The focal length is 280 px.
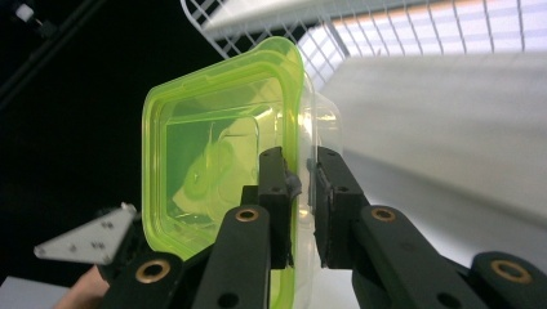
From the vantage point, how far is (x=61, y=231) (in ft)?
3.522

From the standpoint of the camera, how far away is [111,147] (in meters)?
1.078

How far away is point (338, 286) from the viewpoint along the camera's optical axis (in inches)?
10.40

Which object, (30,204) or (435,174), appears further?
(30,204)

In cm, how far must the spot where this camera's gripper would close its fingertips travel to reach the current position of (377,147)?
22.0

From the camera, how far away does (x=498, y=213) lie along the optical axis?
217 mm

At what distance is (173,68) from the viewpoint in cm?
110.6

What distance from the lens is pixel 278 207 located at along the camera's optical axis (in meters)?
0.079

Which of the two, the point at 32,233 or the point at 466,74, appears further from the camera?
the point at 32,233

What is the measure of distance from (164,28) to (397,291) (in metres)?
1.190

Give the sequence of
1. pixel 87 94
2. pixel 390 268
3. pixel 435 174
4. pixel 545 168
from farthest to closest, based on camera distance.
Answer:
pixel 87 94, pixel 435 174, pixel 545 168, pixel 390 268

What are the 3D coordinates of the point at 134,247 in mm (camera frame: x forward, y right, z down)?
(330, -163, 111)

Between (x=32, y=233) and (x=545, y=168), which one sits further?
(x=32, y=233)

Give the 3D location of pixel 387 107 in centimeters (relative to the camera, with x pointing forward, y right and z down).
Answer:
(32.8, 13.4, -5.5)

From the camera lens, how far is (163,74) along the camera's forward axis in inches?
43.01

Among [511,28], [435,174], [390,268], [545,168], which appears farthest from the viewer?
[511,28]

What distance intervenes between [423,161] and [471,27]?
15.5 centimetres

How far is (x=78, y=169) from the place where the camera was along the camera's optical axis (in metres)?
1.042

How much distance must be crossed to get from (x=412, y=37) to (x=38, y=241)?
4.433ft

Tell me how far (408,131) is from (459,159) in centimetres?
6.0

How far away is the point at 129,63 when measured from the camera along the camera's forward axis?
1.027 meters

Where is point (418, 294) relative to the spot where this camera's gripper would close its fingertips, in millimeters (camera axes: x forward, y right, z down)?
(-64, 16, 18)

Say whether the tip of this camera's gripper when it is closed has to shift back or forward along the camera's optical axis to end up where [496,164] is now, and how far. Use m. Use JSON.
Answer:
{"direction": "forward", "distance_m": 0.110}

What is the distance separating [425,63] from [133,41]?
3.318 ft

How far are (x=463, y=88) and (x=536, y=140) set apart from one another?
0.087 meters

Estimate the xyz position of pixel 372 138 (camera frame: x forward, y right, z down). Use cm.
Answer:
(31.7, 11.2, -1.8)

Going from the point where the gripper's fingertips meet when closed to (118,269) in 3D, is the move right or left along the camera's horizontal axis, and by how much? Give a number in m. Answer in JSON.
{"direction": "left", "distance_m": 0.180}
